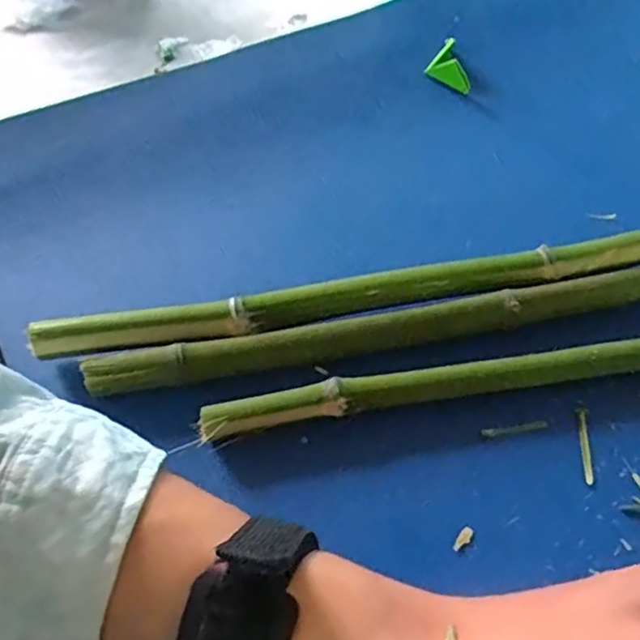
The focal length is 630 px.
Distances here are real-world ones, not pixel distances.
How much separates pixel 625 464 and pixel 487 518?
0.252ft

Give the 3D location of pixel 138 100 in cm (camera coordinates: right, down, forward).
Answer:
(-13.0, -15.7, 45.0)

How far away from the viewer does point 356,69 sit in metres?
0.50

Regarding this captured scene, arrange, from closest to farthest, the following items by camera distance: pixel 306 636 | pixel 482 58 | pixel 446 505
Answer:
pixel 306 636 < pixel 446 505 < pixel 482 58

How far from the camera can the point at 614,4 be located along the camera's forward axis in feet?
1.79

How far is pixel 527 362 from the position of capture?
0.32m

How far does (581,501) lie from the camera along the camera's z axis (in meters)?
0.30

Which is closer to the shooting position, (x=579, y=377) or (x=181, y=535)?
(x=181, y=535)

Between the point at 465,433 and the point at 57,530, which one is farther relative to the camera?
the point at 465,433

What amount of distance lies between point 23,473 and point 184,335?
0.416 feet

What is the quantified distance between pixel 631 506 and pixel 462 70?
0.34 meters

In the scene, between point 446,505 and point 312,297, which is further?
point 312,297

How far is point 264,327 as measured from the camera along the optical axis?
0.34m

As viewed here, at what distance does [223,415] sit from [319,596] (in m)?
0.12

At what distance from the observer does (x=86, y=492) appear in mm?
220

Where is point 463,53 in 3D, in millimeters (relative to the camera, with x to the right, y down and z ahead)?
(114, -213, 501)

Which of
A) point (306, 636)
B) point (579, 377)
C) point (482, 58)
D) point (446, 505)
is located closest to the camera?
point (306, 636)

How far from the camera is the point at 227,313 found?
0.33 m

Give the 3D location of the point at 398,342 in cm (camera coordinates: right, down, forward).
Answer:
(4.3, 1.2, 34.4)

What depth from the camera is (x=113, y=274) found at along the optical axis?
15.78 inches

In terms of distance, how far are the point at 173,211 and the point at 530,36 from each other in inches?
12.93

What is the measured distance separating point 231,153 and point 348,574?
0.32 meters

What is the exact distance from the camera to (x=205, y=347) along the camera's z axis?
32.6 centimetres
